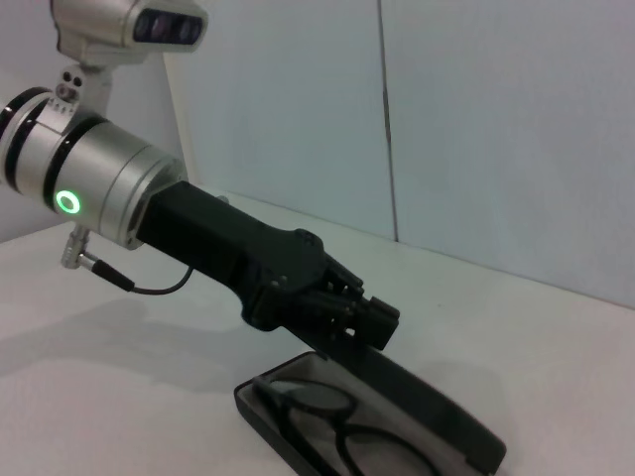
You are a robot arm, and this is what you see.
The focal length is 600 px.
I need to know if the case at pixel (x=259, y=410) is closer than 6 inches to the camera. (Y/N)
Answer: N
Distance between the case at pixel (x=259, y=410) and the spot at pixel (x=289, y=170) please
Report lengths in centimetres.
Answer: About 34.0 centimetres.
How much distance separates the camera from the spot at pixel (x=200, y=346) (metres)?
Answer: The spot at pixel (x=200, y=346) sits about 0.449 metres away.
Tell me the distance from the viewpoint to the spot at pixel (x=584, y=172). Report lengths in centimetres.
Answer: The depth is 40.6 centimetres.
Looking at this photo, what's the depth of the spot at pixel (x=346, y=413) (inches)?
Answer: 13.9 inches.
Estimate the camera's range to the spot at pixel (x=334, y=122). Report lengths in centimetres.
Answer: About 56.9 centimetres from the camera.
